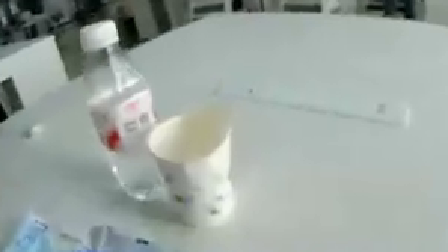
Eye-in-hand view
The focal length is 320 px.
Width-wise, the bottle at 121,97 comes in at 6 centimeters.
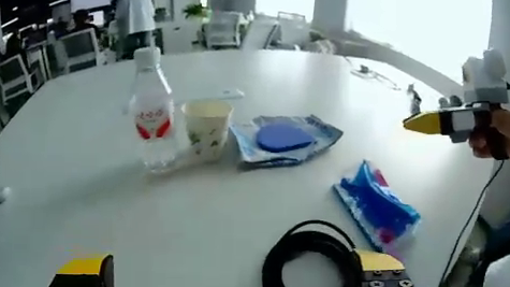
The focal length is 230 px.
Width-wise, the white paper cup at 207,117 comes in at 6 centimeters.
